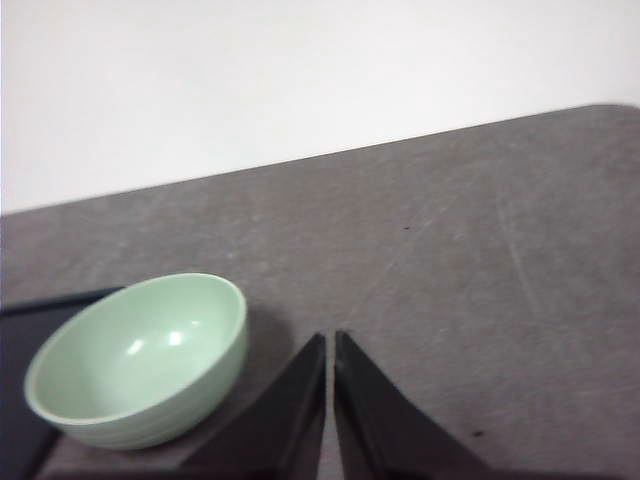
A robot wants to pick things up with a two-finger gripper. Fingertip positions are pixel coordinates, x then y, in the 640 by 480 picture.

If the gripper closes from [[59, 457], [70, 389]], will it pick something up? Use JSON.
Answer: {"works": false, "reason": "too_narrow"}

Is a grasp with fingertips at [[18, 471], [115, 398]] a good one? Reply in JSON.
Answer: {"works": true}

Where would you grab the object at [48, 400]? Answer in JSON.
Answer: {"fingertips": [[20, 455], [106, 388]]}

